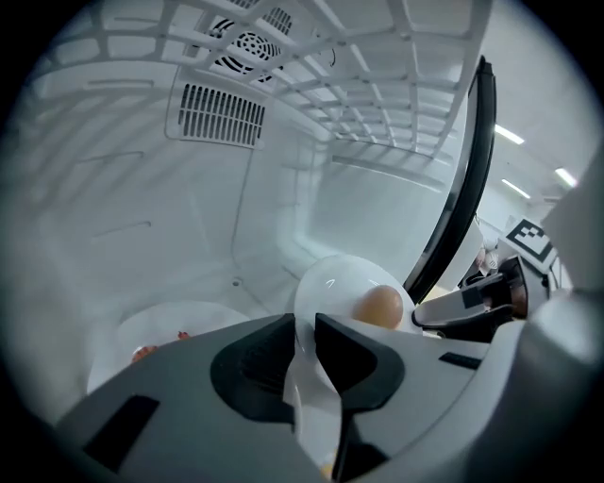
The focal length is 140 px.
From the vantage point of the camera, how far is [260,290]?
16.3 centimetres

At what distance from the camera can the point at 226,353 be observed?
5.0 centimetres

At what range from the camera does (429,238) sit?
0.177 metres

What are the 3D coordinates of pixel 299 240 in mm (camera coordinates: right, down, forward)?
(-8, -7, 279)

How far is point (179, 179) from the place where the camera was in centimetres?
10.0

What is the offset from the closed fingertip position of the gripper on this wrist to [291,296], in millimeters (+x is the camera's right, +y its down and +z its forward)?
(-23, 9, 51)

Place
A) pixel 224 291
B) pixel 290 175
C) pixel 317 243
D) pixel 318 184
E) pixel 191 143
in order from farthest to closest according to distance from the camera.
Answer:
pixel 317 243 > pixel 318 184 > pixel 290 175 > pixel 224 291 > pixel 191 143

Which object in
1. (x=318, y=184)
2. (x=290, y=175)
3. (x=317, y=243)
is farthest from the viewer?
(x=317, y=243)

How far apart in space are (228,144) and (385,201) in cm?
21.7

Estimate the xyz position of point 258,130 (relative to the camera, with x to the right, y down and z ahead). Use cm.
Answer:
(-5.2, -12.9, 13.4)

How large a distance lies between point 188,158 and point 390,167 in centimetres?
24.6

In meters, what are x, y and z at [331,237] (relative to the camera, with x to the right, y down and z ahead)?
(0.053, -0.012, 0.266)

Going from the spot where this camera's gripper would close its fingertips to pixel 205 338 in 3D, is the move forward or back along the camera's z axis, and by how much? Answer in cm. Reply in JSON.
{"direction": "back", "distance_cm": 5.1}

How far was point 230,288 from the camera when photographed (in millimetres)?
154

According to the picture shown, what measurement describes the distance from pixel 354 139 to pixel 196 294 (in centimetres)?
29.9

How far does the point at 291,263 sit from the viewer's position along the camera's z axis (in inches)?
8.69

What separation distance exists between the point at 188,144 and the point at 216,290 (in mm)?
152

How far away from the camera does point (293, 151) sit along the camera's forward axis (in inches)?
7.28

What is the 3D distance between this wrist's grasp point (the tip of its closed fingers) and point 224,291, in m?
0.106

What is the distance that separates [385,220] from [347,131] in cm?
14.2

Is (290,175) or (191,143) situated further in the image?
(290,175)

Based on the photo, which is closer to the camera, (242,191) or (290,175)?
(242,191)

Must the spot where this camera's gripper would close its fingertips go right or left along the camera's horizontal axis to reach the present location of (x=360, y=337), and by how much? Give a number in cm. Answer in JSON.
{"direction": "right", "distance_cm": 2.2}

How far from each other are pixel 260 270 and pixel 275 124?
0.629 ft

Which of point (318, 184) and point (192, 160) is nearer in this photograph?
point (192, 160)

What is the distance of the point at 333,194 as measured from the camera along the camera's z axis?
0.242 meters

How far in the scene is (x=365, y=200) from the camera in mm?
212
